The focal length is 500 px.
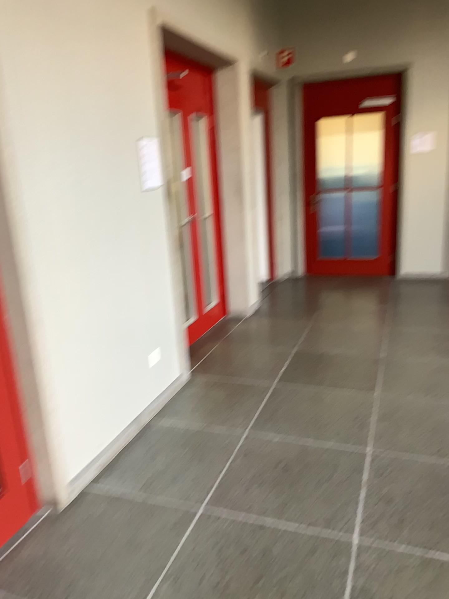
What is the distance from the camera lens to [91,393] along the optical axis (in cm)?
264

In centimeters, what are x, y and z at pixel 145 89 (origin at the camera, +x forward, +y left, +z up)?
(309, 50, 130)

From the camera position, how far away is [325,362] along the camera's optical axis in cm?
389

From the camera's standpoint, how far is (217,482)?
250 cm

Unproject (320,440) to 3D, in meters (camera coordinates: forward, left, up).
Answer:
(2.82, -0.54, -0.80)

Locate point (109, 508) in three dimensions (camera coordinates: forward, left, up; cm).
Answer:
(235, 55, -99)

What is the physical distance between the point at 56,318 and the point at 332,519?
155 cm

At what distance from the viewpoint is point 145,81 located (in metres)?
3.09

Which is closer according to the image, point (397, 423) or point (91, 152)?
point (91, 152)

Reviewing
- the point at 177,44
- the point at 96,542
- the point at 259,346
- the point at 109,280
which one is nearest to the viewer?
the point at 96,542

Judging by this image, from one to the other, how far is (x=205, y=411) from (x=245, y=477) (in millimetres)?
769

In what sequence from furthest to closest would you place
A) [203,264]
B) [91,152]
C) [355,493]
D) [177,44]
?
[203,264]
[177,44]
[91,152]
[355,493]

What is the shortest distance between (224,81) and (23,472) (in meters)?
3.79

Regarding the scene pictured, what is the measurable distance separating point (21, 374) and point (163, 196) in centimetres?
166

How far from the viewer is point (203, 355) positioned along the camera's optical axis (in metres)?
4.18

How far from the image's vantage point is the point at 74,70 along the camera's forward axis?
242cm

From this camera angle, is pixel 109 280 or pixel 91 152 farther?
pixel 109 280

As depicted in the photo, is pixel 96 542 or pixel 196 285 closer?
pixel 96 542

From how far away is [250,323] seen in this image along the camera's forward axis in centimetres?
496

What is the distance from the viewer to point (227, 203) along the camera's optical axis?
4957 millimetres

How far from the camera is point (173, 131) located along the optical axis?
3990 millimetres

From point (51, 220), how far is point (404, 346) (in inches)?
118

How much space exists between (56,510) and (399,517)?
5.15 ft
